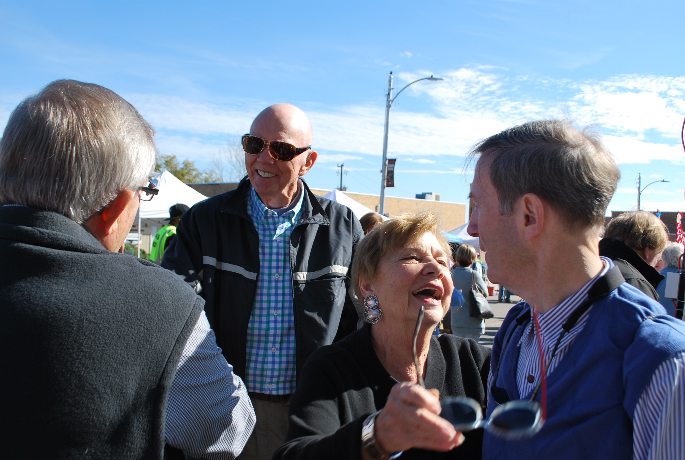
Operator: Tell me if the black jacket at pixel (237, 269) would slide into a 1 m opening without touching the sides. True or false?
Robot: true
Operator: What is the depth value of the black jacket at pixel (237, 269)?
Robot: approx. 1.38 m
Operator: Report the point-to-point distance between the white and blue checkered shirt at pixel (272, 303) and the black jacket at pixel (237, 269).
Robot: approx. 0.12 m
